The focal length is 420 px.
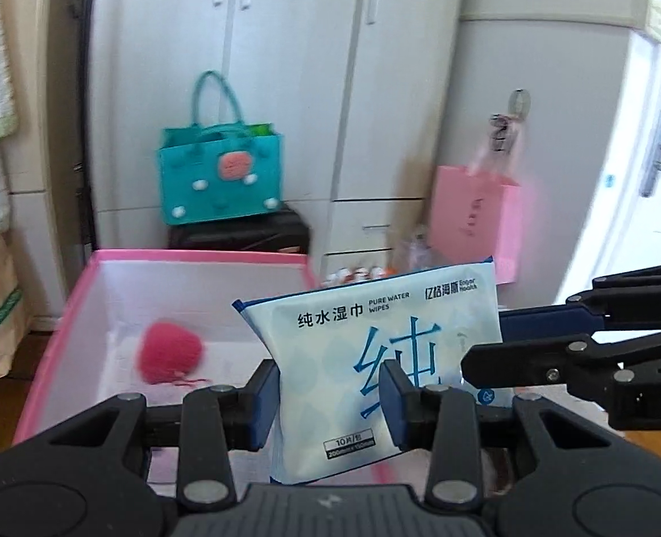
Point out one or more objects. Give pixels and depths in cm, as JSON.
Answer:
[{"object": "pink paper bag", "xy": [476, 224], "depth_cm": 107.9}, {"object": "pink fluffy toy", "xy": [168, 355], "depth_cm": 36.4}, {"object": "open pink box", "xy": [63, 329], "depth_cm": 25.9}]

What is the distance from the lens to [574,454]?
66 mm

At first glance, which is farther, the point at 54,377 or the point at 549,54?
the point at 549,54

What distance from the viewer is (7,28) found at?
0.75m

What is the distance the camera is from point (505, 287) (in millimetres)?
1075

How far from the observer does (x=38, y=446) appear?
6.2 cm

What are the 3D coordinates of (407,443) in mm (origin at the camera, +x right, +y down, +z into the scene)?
(21, 47, 107)

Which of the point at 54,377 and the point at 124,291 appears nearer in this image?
the point at 54,377

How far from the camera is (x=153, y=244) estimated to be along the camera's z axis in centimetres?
114.5

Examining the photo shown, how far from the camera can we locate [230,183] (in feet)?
3.16

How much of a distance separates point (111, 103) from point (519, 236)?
1091 mm

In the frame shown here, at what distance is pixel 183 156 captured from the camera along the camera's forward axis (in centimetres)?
87.7

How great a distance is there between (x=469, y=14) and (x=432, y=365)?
134.5cm

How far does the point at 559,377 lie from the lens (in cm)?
13.0

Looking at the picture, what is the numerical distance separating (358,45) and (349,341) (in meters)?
1.12

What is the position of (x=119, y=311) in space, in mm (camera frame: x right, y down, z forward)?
(-212, 43, 390)

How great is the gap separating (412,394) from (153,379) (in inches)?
12.35

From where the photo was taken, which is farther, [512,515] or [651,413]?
[651,413]
